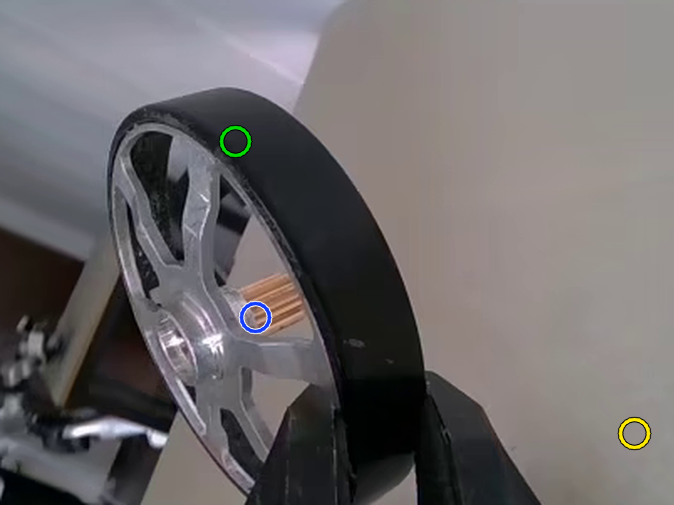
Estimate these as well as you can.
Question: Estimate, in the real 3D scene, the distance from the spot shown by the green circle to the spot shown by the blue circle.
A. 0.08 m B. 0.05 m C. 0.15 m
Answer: B. 0.05 m

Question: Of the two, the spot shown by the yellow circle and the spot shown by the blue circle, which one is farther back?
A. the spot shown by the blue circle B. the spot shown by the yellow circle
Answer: B. the spot shown by the yellow circle

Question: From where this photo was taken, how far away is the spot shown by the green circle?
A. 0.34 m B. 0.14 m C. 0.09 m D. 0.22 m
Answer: C. 0.09 m

